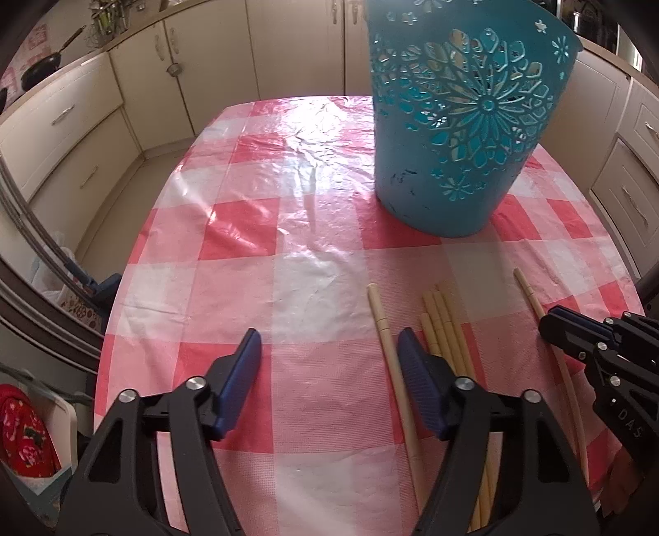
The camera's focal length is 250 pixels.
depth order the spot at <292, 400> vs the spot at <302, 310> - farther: The spot at <302, 310>.
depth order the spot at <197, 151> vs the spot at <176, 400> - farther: The spot at <197, 151>.
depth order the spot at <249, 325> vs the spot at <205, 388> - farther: The spot at <249, 325>.
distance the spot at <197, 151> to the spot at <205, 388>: 0.26 m.
